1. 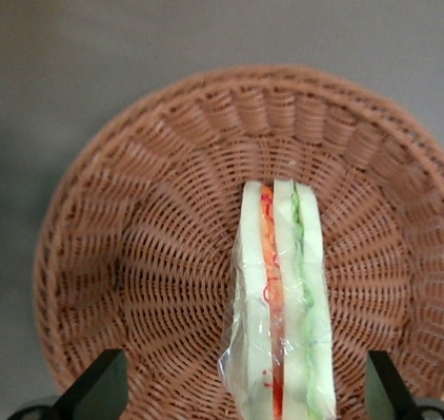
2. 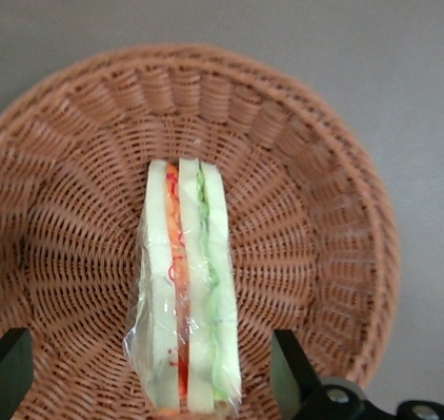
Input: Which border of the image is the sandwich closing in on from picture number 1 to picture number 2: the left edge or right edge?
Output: Left edge.
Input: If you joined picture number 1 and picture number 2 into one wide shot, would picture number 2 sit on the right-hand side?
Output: Yes.
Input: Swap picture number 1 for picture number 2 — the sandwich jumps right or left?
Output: Left.
